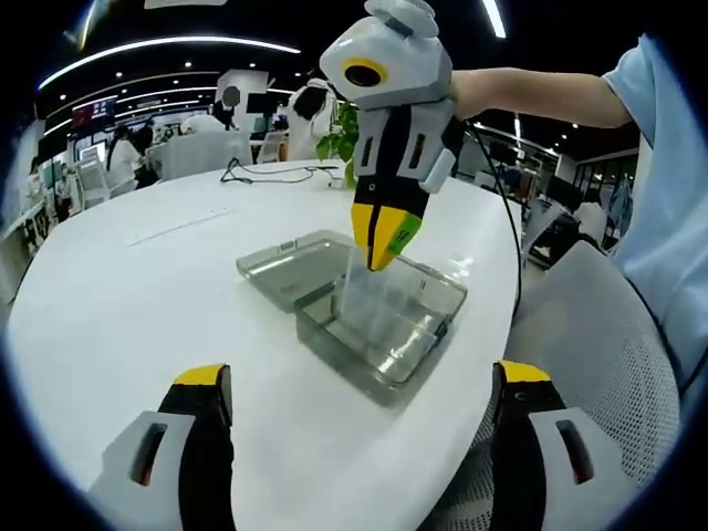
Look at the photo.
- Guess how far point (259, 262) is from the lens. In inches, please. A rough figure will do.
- 11 in
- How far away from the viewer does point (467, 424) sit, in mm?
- 154 mm
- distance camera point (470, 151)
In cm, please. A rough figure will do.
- 436 cm
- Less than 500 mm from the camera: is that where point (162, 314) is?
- Yes
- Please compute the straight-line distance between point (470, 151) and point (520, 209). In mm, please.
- 4092 mm
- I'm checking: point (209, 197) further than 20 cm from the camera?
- Yes
